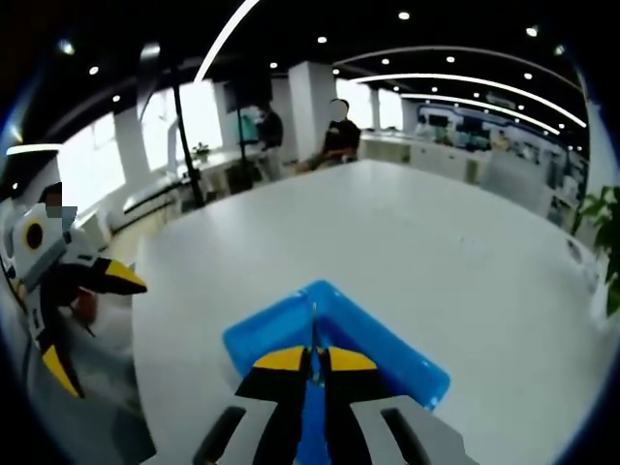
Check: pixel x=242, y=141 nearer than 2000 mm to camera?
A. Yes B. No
A
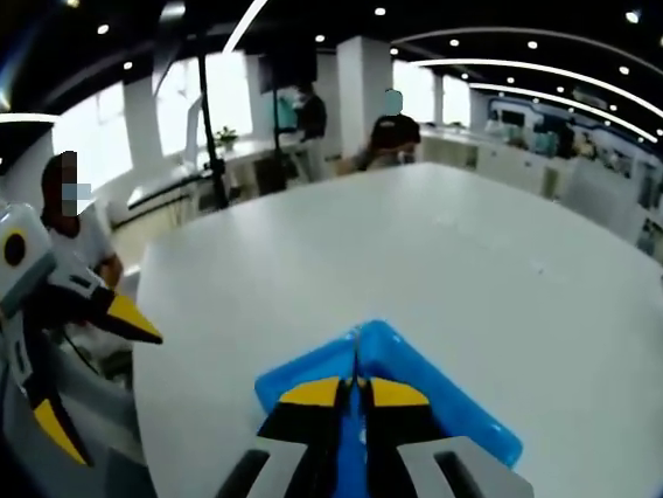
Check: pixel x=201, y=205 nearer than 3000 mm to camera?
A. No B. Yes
B
